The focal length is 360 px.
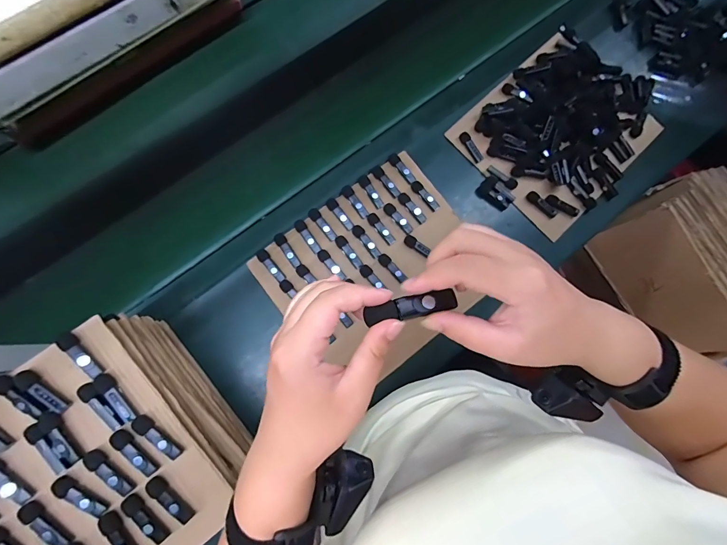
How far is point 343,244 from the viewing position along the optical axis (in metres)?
0.629

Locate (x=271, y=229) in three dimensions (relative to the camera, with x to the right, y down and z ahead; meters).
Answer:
(-0.167, -0.079, 0.659)

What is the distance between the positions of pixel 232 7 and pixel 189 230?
450mm

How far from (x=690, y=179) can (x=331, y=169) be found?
77.9 cm

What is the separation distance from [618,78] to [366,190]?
0.567 meters

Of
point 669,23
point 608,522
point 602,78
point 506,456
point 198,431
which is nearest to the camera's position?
point 608,522

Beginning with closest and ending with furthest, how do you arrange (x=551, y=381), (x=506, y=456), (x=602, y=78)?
(x=506, y=456) → (x=551, y=381) → (x=602, y=78)

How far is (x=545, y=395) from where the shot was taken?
0.952 ft

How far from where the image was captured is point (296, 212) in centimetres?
66.3

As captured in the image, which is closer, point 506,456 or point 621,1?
point 506,456

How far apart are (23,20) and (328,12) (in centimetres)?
59.4

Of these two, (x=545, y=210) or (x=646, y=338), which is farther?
(x=545, y=210)

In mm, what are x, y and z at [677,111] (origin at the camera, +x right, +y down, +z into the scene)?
(666, -344, 758)

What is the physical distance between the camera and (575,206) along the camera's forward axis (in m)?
0.691

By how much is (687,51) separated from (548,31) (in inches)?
11.36

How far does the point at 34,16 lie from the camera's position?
220 mm

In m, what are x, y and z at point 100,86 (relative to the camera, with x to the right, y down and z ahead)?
(-0.487, -0.346, 0.667)

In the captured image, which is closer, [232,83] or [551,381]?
[551,381]

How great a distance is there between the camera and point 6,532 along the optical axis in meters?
0.418

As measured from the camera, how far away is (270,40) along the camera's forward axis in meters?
0.716

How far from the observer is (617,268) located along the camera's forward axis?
0.809 meters

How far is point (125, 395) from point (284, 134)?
0.571 meters

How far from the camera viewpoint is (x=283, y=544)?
25.0cm
